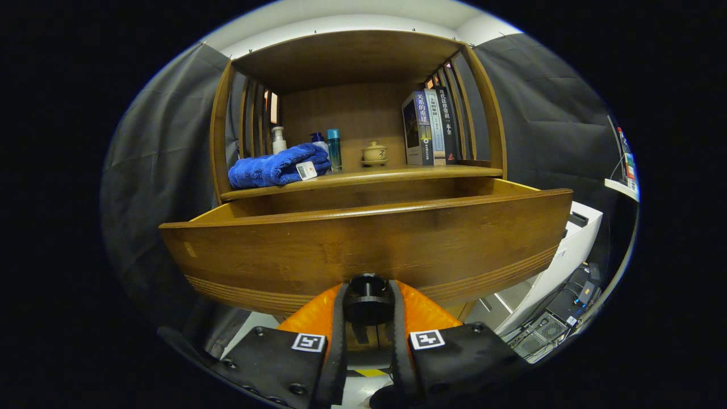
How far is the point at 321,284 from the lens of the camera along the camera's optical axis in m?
0.145

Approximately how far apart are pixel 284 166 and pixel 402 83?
61.0cm

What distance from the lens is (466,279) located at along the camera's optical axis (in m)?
0.150

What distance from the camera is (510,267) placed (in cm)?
14.9

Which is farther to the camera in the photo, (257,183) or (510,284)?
(257,183)

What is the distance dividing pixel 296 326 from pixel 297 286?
0.074 meters

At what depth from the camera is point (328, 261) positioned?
13.8 cm

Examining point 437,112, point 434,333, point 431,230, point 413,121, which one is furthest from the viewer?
point 413,121

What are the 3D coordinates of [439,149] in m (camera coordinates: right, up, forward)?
(0.195, 0.194, 0.452)

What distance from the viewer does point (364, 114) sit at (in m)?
0.584

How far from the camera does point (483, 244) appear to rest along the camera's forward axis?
5.49 inches

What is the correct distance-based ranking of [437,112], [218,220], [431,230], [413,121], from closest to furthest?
[431,230] → [218,220] → [437,112] → [413,121]

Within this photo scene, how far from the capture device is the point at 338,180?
0.947ft

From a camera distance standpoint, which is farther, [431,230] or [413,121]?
[413,121]

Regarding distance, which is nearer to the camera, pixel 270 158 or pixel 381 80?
pixel 270 158

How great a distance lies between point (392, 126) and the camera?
602 millimetres

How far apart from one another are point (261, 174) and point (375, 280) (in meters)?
0.267

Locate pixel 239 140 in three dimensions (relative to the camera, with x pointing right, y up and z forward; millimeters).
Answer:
(-315, 204, 343)

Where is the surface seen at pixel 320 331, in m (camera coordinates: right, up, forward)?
(-0.025, -0.070, 0.074)

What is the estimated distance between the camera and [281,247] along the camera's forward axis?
13.4 cm

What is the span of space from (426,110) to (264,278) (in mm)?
539

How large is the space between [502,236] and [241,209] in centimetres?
43.7

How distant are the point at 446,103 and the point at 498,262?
49.4 cm
